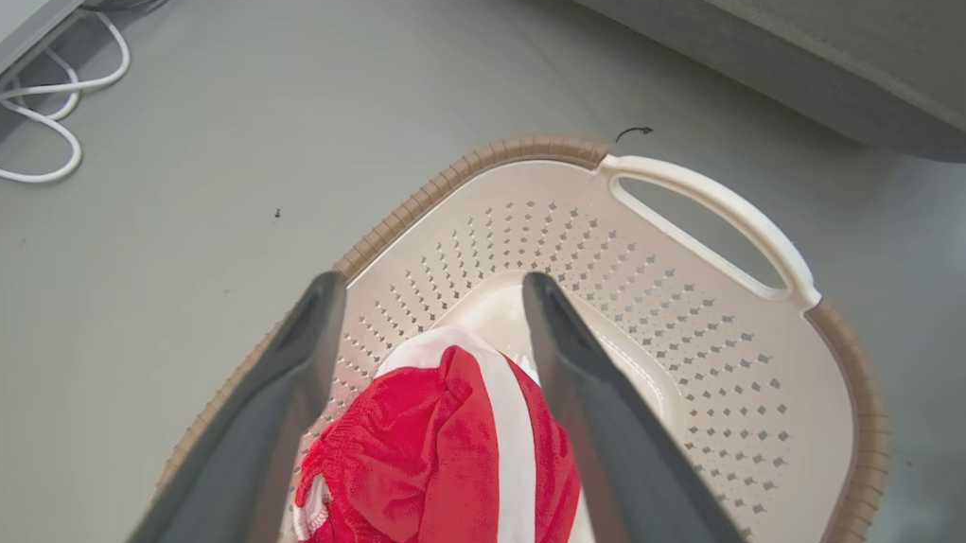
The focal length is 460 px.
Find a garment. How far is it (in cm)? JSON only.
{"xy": [438, 485], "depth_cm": 25.7}
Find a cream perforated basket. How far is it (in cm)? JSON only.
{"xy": [737, 355], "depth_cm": 25.0}
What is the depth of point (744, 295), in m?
0.224
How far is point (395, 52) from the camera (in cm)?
47.0
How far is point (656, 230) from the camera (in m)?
0.240
